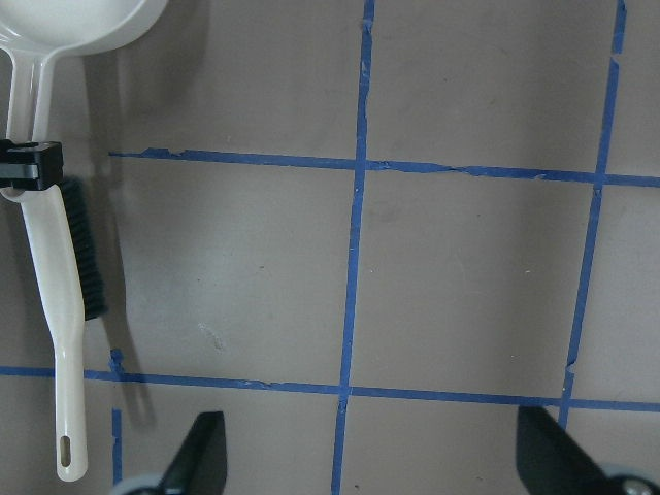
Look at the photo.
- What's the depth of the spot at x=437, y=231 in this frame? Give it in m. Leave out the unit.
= 0.484
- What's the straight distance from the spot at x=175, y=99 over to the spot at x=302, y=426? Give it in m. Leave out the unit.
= 0.363
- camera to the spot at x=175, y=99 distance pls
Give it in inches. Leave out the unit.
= 18.4
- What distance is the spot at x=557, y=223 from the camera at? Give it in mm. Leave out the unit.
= 481
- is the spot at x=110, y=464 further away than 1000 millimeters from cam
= No.
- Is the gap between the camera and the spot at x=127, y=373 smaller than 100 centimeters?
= Yes.
